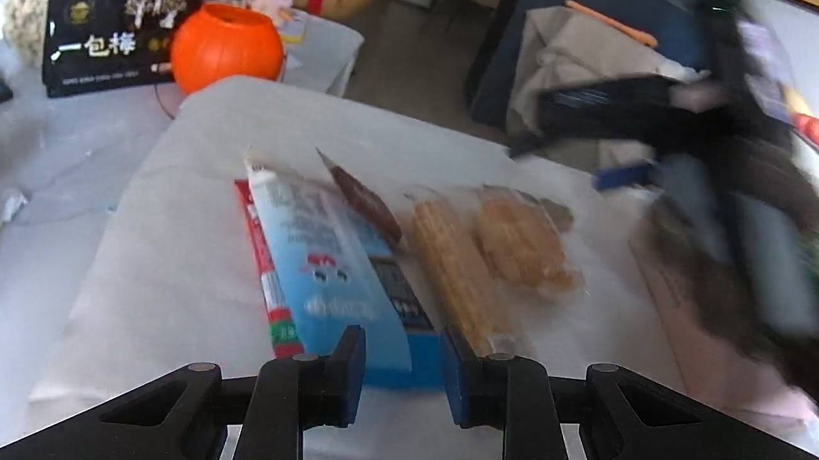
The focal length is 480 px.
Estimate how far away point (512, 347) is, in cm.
21.6
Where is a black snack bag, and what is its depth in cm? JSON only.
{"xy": [111, 25], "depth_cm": 49.5}
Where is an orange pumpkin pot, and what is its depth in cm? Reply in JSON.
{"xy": [220, 42], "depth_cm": 51.4}
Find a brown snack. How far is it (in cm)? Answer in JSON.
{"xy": [456, 268], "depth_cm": 25.5}
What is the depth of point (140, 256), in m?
0.219
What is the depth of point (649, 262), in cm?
38.1
